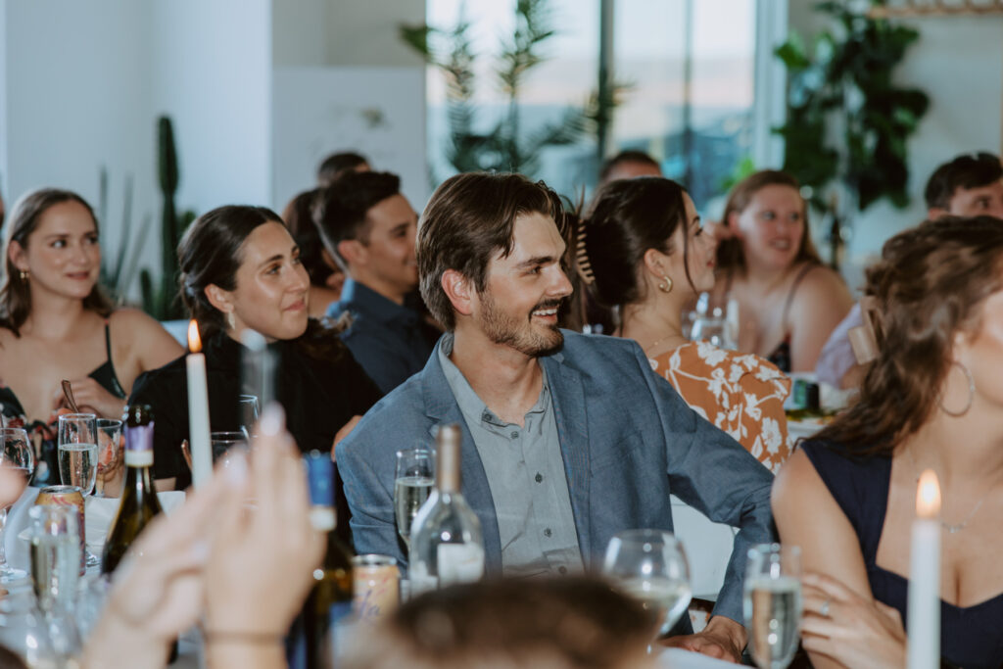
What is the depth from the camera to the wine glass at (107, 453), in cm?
211.9
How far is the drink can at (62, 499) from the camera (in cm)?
187.7
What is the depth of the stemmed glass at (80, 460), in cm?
205.9
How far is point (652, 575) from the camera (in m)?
1.32
